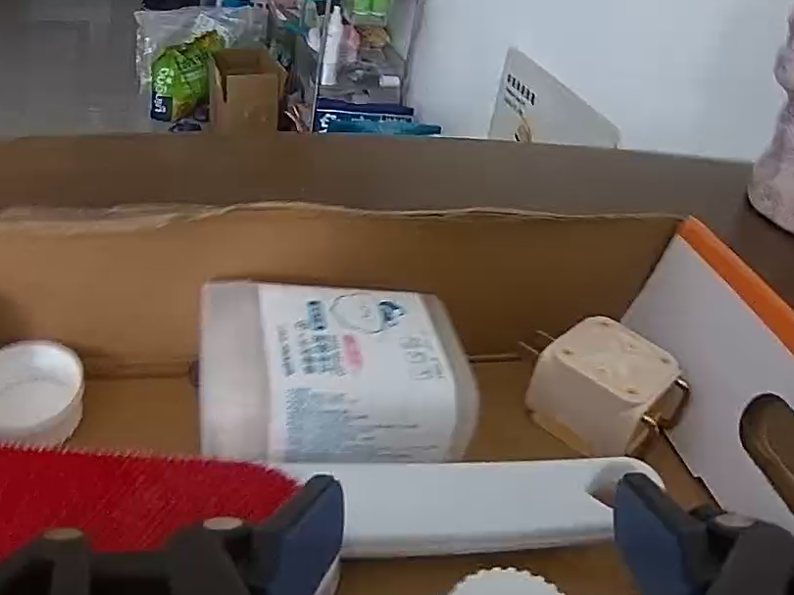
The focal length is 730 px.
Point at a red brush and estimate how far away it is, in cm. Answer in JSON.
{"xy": [84, 504], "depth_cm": 16.4}
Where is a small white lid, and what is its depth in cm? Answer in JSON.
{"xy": [27, 391], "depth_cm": 20.2}
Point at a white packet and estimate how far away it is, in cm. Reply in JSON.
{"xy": [329, 376], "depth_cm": 20.3}
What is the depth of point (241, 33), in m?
2.258
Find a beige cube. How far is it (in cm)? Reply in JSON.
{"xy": [604, 381], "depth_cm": 25.0}
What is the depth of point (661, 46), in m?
1.005
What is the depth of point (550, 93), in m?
1.263
